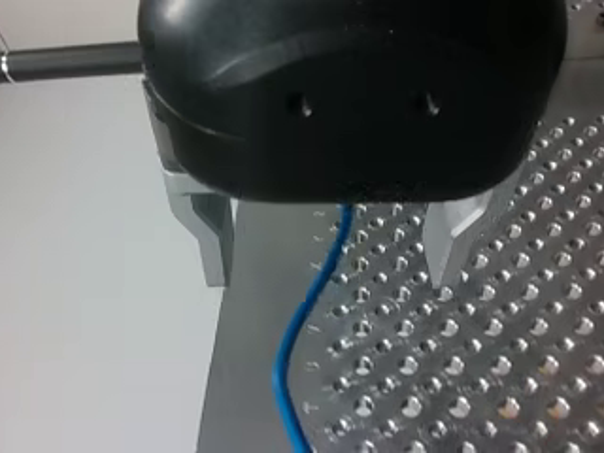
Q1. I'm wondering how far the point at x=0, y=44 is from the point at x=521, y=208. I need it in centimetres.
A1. Around 189.7 centimetres.

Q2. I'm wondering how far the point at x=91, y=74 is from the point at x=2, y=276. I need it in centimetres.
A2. Around 59.3 centimetres.

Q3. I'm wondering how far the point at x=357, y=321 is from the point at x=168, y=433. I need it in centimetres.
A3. Around 54.1 centimetres.

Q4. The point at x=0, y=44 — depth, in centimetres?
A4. It's about 179.1 centimetres away.

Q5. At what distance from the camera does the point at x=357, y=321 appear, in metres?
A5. 0.278 metres from the camera.

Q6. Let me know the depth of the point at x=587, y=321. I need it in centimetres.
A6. Looks like 26.7 centimetres.

